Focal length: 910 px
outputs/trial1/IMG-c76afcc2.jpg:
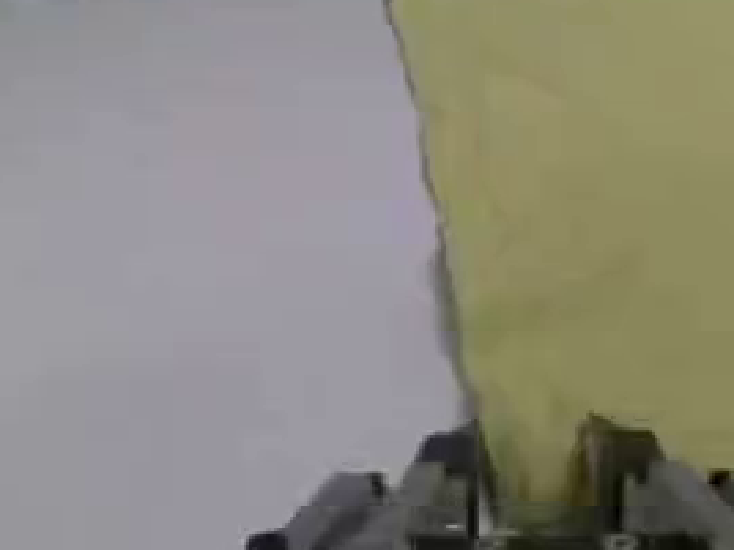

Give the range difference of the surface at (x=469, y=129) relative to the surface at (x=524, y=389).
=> 0.136 meters
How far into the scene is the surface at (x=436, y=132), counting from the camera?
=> 0.379 meters
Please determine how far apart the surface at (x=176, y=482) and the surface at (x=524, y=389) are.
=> 0.091 meters
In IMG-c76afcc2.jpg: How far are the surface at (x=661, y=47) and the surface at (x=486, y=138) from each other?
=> 0.125 meters
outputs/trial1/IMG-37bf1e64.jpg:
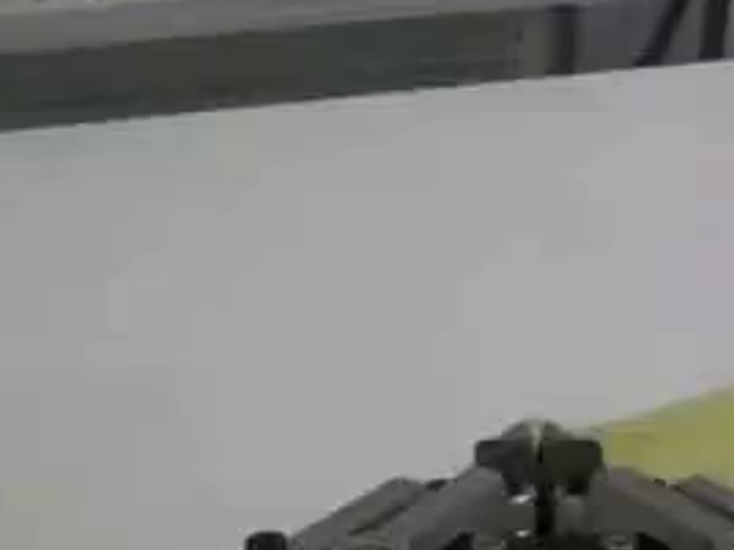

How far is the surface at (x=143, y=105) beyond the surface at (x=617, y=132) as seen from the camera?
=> 0.843 meters
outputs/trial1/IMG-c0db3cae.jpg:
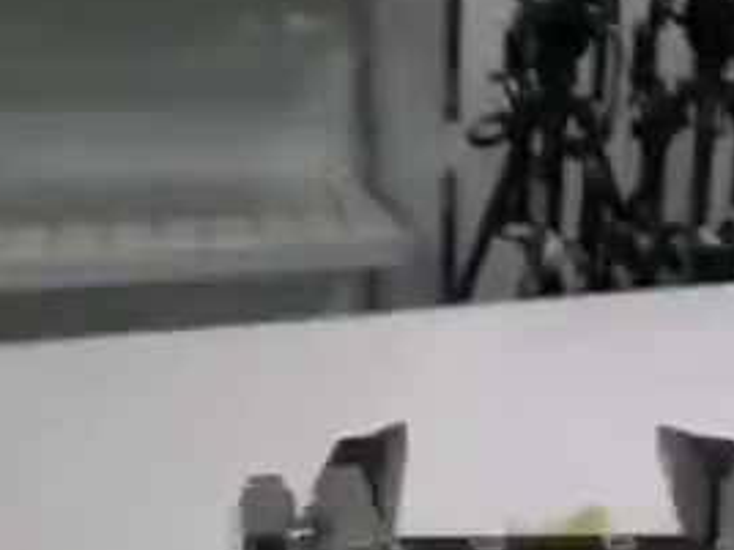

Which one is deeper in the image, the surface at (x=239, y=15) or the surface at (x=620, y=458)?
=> the surface at (x=239, y=15)
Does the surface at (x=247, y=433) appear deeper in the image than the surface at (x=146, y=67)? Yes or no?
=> no
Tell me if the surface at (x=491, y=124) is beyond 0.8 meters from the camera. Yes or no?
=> yes
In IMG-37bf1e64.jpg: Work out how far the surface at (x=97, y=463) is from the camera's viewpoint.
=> 0.237 meters
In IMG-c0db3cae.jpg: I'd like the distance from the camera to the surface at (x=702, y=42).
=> 1.302 meters
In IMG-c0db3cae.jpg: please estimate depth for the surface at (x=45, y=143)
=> 1.339 meters
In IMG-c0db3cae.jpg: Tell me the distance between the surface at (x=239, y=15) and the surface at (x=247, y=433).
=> 0.989 meters
